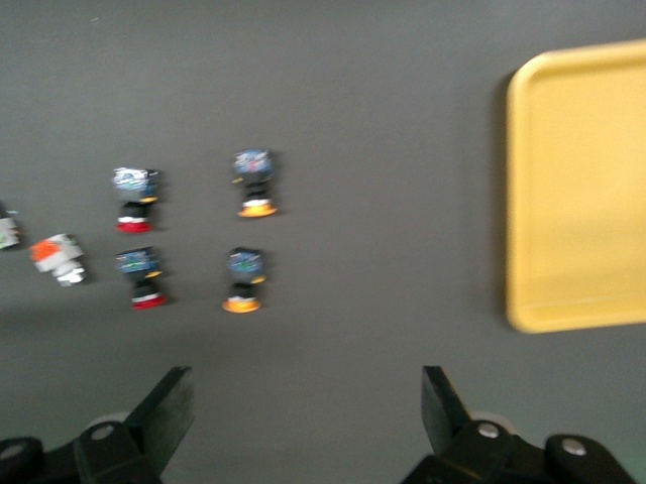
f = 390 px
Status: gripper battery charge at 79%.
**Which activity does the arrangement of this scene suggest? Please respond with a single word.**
Sorting

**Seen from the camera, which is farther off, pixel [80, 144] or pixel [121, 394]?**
The more distant is pixel [121, 394].

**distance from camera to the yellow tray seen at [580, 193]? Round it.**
48 cm, roughly.

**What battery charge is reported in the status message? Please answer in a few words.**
79% battery charge

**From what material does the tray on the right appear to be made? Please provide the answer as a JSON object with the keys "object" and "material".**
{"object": "tray", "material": "plastic"}

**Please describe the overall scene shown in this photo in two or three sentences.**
Several small, multicoloured objects rest on a plain grey surface, four of them arranged in two rows and others near the left edge. An empty yellow tray lies at the right side, partly out of view. Two black gripper fingers are visible along the bottom of the photo.

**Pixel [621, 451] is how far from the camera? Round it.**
Estimated at 58 cm.

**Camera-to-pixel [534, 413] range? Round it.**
Maybe 56 cm.

